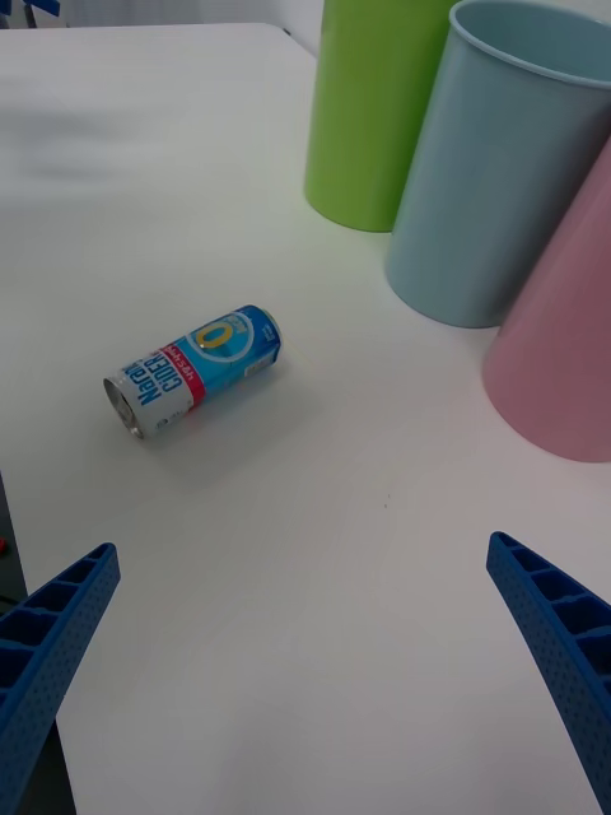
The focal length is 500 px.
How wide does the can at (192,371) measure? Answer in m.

0.049

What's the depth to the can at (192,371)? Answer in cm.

36.0

